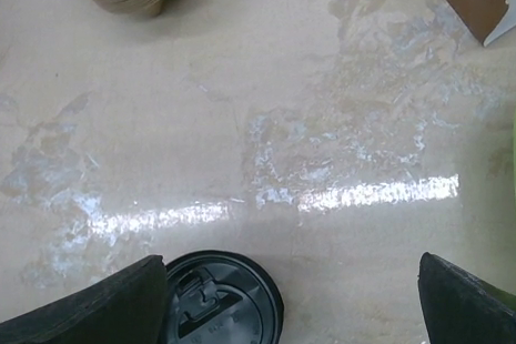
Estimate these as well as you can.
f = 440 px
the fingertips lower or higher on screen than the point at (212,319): Higher.
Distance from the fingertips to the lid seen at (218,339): 0.16 metres.
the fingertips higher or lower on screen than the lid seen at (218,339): Higher.
